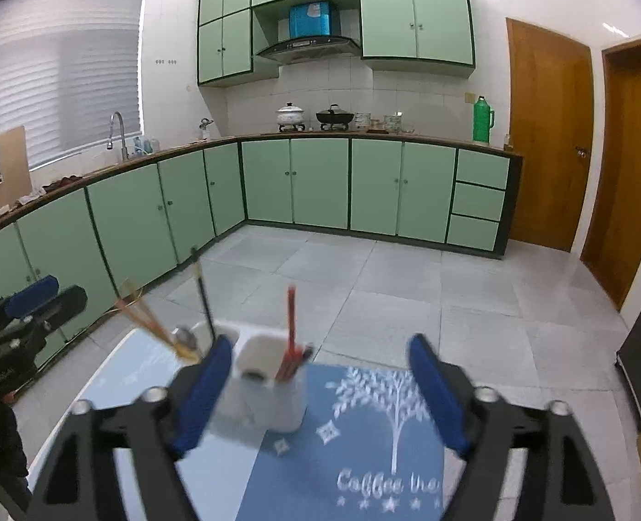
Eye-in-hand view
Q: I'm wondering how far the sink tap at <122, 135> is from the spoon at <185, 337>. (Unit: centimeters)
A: ~192.1 centimeters
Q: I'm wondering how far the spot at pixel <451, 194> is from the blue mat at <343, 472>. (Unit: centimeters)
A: ~183.3 centimeters
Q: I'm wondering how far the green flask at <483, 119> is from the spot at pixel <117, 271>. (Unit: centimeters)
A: ~243.2 centimeters
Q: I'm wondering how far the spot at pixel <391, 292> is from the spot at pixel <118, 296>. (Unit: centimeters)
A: ~156.4 centimeters
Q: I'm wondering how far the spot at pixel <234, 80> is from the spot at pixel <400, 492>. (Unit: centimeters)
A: ~290.4 centimeters
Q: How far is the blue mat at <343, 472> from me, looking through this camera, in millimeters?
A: ~266 millimeters
